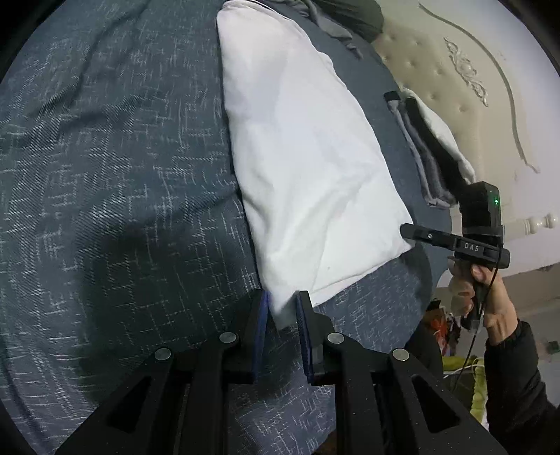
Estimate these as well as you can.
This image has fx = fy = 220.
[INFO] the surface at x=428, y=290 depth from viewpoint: 0.36 m
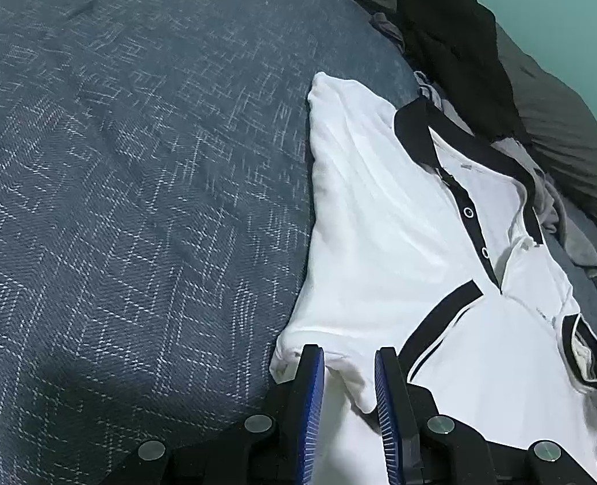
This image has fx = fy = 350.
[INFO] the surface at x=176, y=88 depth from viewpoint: 0.20 m
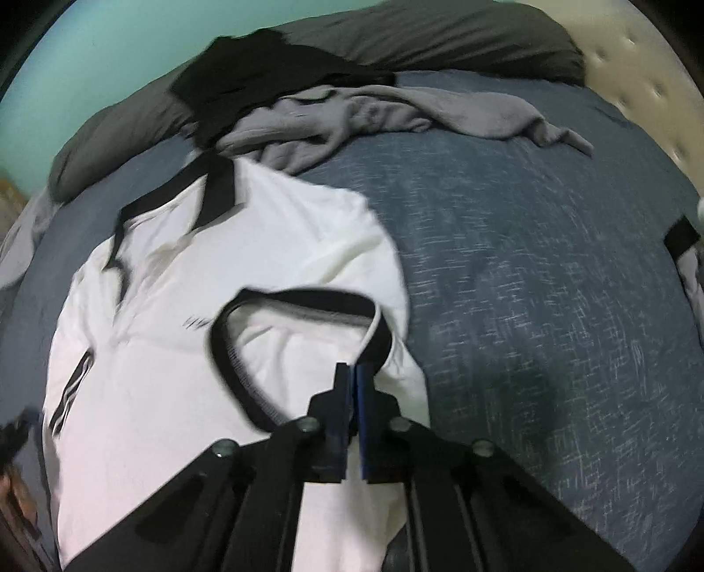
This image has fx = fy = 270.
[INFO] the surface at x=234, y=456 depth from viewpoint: 0.06 m
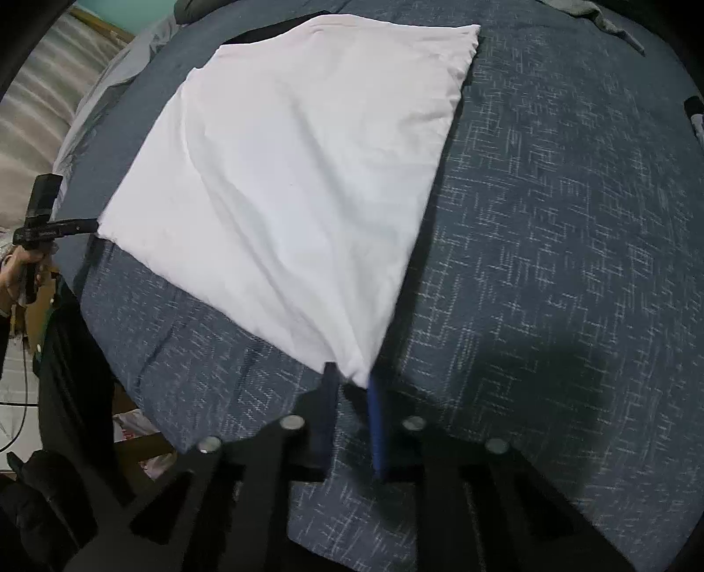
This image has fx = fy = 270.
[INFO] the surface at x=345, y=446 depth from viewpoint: 0.13 m
